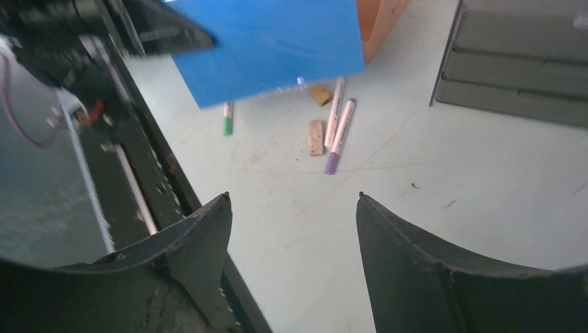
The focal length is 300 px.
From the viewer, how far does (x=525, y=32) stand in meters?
0.274

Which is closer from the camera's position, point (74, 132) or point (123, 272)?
point (123, 272)

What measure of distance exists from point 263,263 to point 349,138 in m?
0.211

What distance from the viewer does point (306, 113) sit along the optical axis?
1.531ft

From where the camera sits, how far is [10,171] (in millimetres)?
565

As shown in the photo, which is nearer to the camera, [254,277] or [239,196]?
[254,277]

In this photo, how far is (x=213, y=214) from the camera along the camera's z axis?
4.51 inches

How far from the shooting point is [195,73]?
0.372 metres

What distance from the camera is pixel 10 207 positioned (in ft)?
1.738

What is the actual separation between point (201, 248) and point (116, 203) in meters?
0.461

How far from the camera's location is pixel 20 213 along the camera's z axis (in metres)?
0.519

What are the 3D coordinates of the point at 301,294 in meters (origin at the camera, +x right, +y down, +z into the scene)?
(0.007, 0.157, 0.367)

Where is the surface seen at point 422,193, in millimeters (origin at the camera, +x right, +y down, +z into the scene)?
(160, 35, 380)

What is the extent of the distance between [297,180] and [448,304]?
1.205ft

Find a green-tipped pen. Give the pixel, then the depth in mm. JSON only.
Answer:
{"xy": [228, 118], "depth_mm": 493}

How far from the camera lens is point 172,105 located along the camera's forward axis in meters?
0.541

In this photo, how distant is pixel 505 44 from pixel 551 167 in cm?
17.1
